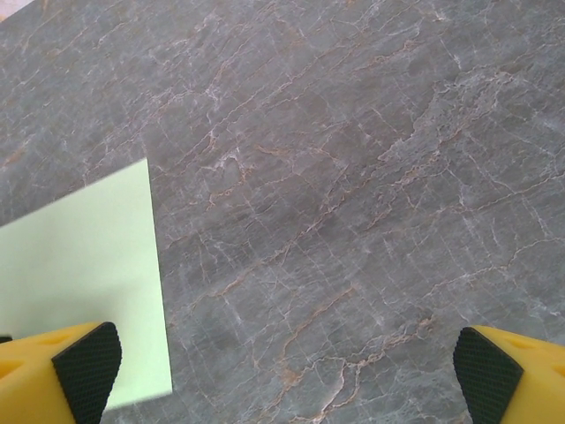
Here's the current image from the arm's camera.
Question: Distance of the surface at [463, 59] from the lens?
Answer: approximately 23.2 centimeters

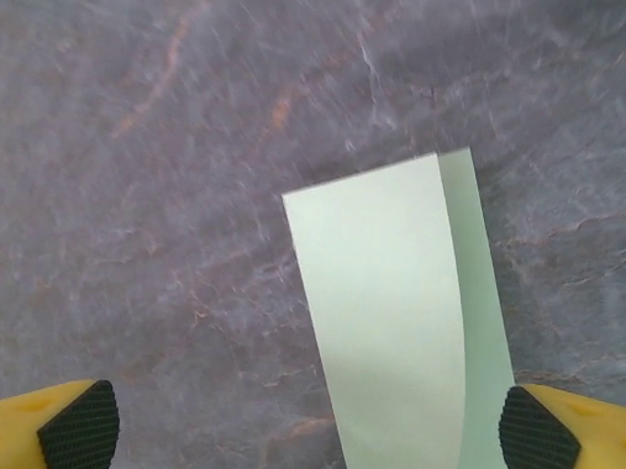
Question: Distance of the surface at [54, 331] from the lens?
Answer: approximately 48.8 centimeters

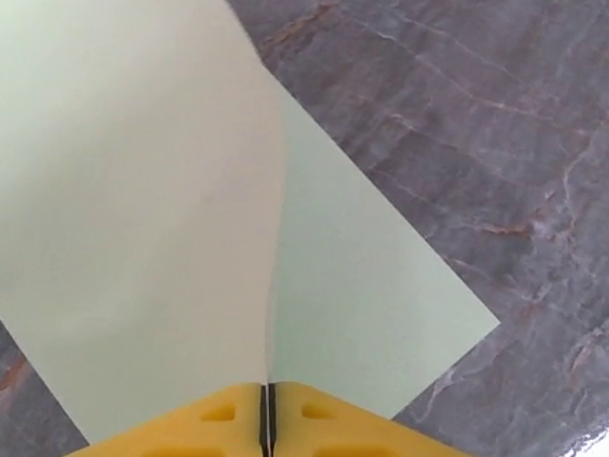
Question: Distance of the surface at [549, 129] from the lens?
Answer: approximately 14.7 centimeters

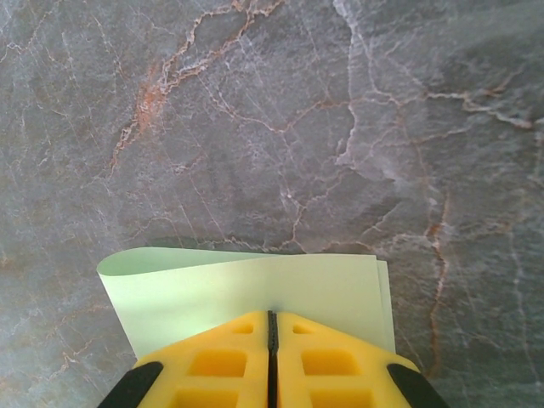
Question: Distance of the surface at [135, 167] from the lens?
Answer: approximately 10.9 centimeters

